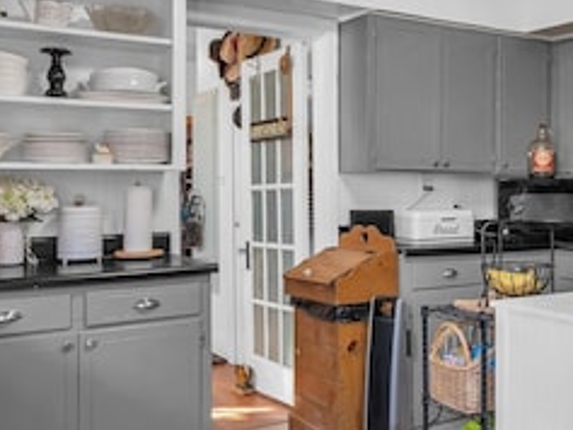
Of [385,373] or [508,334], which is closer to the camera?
[508,334]

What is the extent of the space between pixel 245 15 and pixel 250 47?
971 millimetres

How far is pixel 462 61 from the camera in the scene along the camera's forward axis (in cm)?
432

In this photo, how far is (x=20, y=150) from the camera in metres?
3.61

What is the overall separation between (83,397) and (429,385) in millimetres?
1282

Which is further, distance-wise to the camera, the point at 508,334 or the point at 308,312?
the point at 308,312

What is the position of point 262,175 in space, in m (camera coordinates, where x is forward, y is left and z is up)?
(4.89, 0.12, 0.25)

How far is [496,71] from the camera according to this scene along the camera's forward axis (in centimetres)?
441

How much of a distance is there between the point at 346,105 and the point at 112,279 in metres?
1.68

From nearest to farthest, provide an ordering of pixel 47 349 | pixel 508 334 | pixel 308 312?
pixel 508 334, pixel 47 349, pixel 308 312

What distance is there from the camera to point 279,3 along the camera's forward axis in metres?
4.01

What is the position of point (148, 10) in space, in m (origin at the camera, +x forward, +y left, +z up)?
(3.66, 0.60, 0.92)

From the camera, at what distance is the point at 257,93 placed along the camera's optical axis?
4989 millimetres

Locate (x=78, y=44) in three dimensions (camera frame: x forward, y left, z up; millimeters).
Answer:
(3679, 889, 762)

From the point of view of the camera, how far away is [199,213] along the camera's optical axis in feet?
20.2

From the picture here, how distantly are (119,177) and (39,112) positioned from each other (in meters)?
0.44

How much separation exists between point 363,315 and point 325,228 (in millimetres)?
771

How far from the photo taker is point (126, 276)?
3191mm

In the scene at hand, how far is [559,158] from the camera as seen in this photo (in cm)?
450

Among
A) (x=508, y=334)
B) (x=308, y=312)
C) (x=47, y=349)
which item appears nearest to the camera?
(x=508, y=334)

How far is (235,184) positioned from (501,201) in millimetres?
1708

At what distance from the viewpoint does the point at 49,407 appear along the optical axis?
10.3 ft
